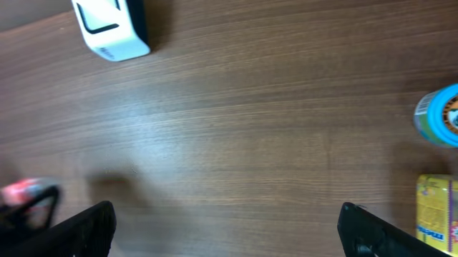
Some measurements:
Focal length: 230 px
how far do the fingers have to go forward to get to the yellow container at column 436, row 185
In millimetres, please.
126 mm
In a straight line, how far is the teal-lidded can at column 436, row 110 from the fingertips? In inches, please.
11.5 in
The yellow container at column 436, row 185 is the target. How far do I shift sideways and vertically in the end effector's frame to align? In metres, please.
right by 0.222 m / down by 0.086 m
